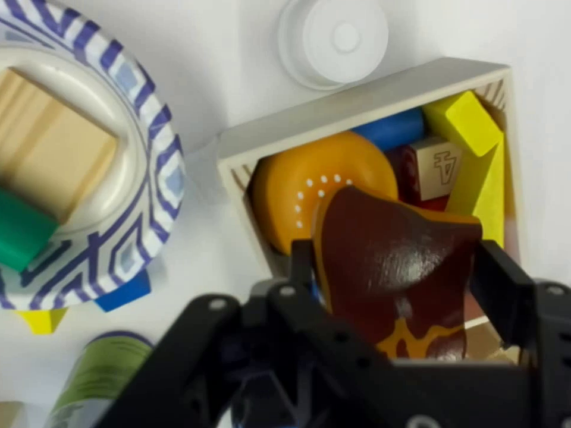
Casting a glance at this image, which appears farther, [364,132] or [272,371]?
[364,132]

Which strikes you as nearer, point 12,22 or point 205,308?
point 205,308

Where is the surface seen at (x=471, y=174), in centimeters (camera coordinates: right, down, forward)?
(9.1, -1.9, 20.7)

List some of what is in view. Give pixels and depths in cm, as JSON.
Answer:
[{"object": "small open pale wooden box", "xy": [367, 101], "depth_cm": 19.5}, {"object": "tan wooden block", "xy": [43, 142], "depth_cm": 22.6}, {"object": "patterned bowl", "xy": [160, 178], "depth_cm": 21.4}, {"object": "white cap", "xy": [346, 37], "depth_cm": 18.3}]

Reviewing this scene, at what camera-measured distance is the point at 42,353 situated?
0.915 feet

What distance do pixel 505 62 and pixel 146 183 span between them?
21.1 centimetres

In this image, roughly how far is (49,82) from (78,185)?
0.052 m

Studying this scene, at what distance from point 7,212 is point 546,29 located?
30.0 centimetres

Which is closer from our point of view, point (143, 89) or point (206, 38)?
point (143, 89)

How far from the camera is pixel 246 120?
9.54 inches

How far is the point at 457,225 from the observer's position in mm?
159

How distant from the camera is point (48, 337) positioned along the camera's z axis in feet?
0.903

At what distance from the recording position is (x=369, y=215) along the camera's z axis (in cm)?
16.0

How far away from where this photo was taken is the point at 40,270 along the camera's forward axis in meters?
0.236

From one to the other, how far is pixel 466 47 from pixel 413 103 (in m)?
0.089

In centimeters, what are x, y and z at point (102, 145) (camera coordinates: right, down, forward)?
(-9.3, -3.5, 22.9)

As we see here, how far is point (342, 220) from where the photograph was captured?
0.160 m

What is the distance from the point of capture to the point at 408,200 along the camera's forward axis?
0.232 m
